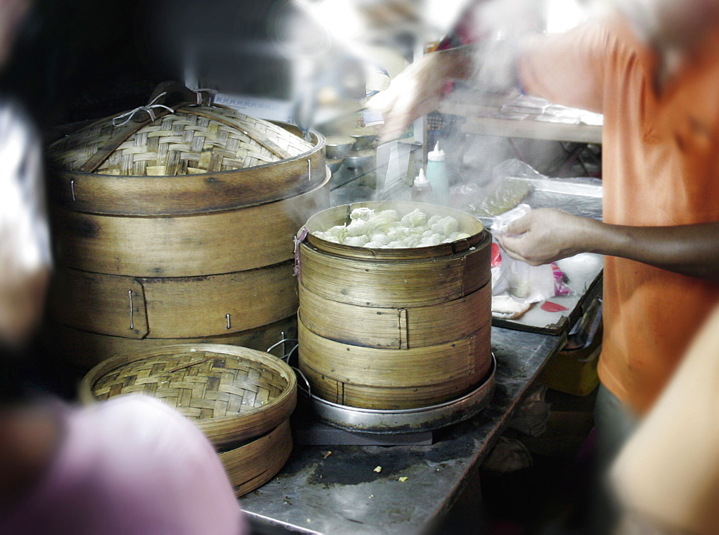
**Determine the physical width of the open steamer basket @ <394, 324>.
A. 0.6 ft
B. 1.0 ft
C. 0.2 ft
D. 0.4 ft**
B. 1.0 ft

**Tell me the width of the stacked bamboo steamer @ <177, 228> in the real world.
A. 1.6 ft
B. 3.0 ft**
A. 1.6 ft

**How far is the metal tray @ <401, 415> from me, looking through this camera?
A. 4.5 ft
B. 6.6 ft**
A. 4.5 ft

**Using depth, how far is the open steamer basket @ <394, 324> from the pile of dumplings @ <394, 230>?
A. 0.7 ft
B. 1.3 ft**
A. 0.7 ft

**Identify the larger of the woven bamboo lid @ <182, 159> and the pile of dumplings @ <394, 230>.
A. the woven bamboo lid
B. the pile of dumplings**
A. the woven bamboo lid

